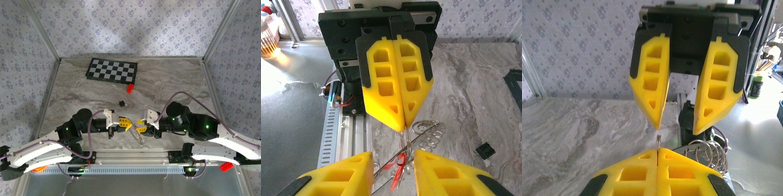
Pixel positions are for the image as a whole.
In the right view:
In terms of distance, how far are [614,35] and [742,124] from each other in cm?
61.2

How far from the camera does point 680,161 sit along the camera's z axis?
0.241 ft

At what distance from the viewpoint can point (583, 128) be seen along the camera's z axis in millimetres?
576

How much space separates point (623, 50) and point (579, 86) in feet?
1.038

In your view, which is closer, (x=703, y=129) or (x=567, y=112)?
(x=703, y=129)

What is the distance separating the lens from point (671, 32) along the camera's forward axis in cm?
12.2

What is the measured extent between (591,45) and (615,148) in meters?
0.470

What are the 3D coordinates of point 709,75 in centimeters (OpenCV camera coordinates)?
(3.7, -1.5, 10.6)

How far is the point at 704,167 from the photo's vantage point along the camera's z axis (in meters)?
0.068

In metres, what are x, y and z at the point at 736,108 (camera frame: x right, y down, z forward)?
(0.337, 0.043, 0.652)

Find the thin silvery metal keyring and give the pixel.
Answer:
(705, 151)

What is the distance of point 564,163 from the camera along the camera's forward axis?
1.489 feet

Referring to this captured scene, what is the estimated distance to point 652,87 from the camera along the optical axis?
118 millimetres

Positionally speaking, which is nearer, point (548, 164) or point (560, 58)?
point (548, 164)

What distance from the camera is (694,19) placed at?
121 mm

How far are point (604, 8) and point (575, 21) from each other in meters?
0.144

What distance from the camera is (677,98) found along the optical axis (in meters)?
0.739

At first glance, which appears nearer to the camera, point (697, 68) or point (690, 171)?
point (690, 171)
